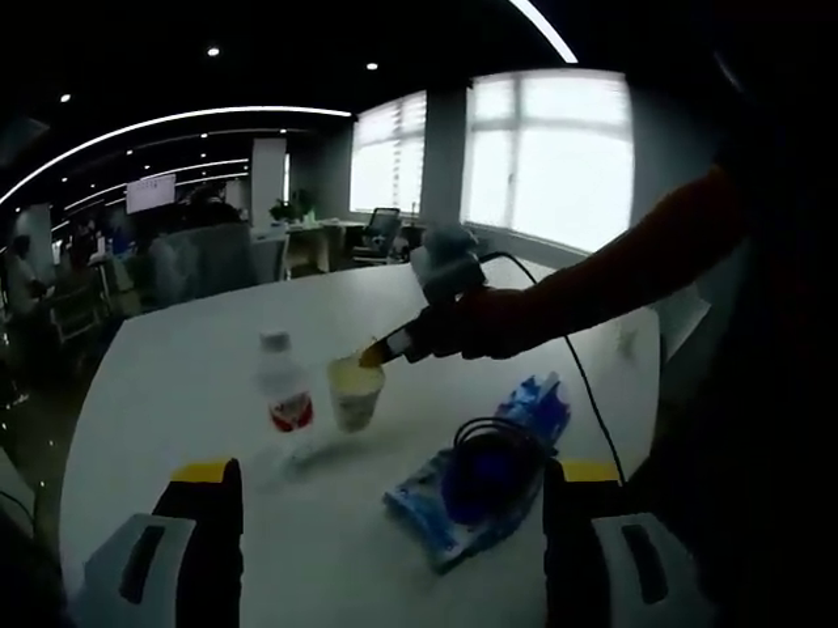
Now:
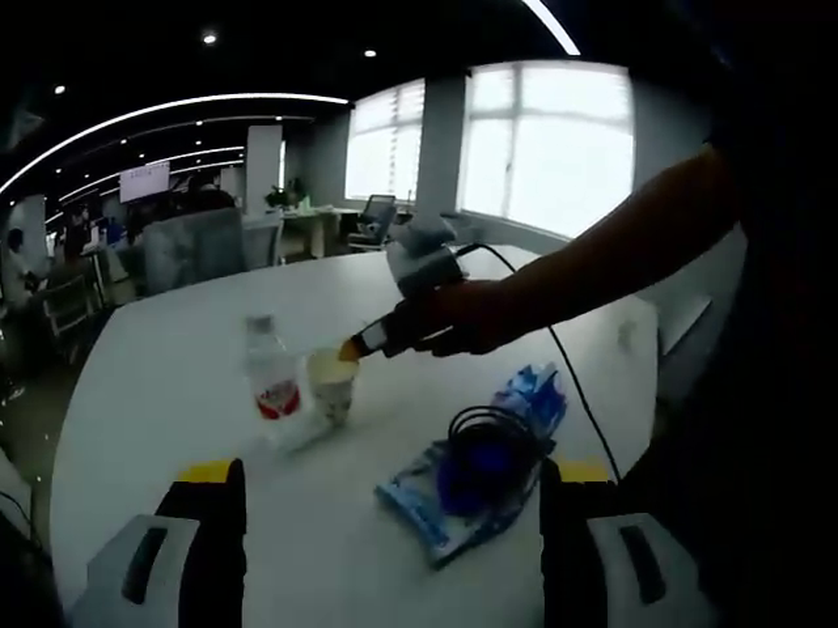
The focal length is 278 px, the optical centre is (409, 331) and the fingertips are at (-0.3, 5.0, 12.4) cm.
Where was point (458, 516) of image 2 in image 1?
[462, 523]
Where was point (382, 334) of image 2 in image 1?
[407, 339]
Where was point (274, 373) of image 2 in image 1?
[289, 386]
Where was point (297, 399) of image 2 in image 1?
[310, 412]
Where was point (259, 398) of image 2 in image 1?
[273, 410]
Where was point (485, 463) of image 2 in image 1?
[488, 472]
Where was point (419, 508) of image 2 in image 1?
[426, 513]
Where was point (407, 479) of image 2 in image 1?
[415, 487]
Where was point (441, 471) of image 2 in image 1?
[446, 479]
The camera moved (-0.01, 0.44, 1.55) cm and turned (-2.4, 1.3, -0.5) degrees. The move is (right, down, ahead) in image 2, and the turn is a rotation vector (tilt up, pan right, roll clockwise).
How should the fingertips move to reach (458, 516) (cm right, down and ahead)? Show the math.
Same point in image 1: (462, 523)
Lens distortion: too large to triangulate
Depth by eye ≈ 24.2 cm
Right of the camera ≈ 5.2 cm
Down from the camera ≈ 19.5 cm
From the fingertips = (right, down, depth) - fingertips = (5.2, 19.5, 24.2) - (-0.3, 5.0, 12.4) = (5.5, 14.5, 11.8) cm
Between the fingers? no
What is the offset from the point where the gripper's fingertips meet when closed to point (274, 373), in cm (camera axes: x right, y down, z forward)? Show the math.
Same point in image 1: (289, 386)
Lens distortion: small
Corrected for the turn = (289, 386) rotated by (2.4, -1.3, 0.5) degrees = (282, 373)
Shift in x = 282 - 274 = 8 px, too small to triangulate
Depth by eye ≈ 24.6 cm
Right of the camera ≈ -13.2 cm
Down from the camera ≈ 4.1 cm
From the fingertips = (right, down, depth) - fingertips = (-13.2, 4.1, 24.6) - (-0.3, 5.0, 12.4) = (-12.9, -0.9, 12.2) cm
Between the fingers? no
